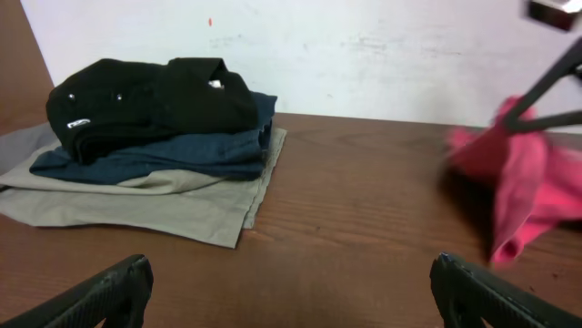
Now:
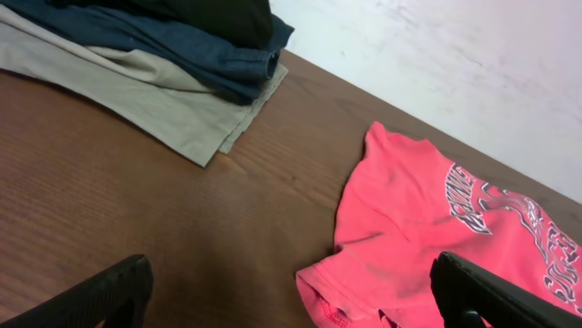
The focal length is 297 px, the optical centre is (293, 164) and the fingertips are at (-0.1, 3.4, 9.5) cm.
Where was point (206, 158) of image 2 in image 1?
[234, 239]
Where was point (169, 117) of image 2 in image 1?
[193, 216]
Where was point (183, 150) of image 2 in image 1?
[212, 240]
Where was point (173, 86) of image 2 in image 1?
[190, 188]
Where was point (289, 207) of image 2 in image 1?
[321, 256]
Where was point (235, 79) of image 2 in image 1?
[238, 162]
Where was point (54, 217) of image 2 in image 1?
out of view
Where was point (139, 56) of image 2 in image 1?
[156, 175]
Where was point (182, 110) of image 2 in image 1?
[202, 205]
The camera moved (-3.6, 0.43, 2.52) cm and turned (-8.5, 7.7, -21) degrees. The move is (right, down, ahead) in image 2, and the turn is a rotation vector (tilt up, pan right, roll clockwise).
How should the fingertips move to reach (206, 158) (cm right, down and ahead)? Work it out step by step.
Match in image 1: (234, 239)
Lens distortion: small
Corrected for the turn = (234, 239) rotated by (8.5, -7.7, 21) degrees = (178, 163)
Shift in x = 178 − 206 = -28 px
Pixels from centre = 178 − 293 = -115 px
Depth = (focal length × move right − pixels from centre × move ahead) / shift = (297 × (-3.6) − (-115) × 2.52) / (-28) = (-1069.2 − (-289.8)) / (-28) = -779.4 / (-28) = 27.8 cm
Right of the camera = (x − centre x) × depth / focal length = (206 − 293) × 27.8 / 297 = -8.1 cm
Down from the camera = (y − centre y) × depth / focal length = (158 − 164) × 27.8 / 297 = -0.6 cm
Offset = (right, down, depth) − fingertips = (-8.1, -0.6, 27.8) − (-0.1, 3.4, 9.5) = (-8.0, -4.0, 18.3) cm
Would closing now pinch that exact spot? no
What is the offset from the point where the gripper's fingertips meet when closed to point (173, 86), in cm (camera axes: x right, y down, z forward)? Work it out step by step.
Match in image 1: (190, 188)
Lens distortion: small
Corrected for the turn = (190, 188) rotated by (8.5, -7.7, 21) degrees = (149, 96)
Shift in x = 149 − 173 = -24 px
Pixels from centre = 149 − 293 = -144 px
Depth = (focal length × move right − pixels from centre × move ahead) / shift = (297 × (-3.6) − (-144) × 2.52) / (-24) = (-1069.2 − (-362.88)) / (-24) = -706.32 / (-24) = 29.4 cm
Right of the camera ≈ -12.1 cm
Down from the camera ≈ -7.8 cm
Offset = (right, down, depth) − fingertips = (-12.1, -7.8, 29.4) − (-0.1, 3.4, 9.5) = (-12.0, -11.2, 19.9) cm
Would closing now pinch that exact spot? no
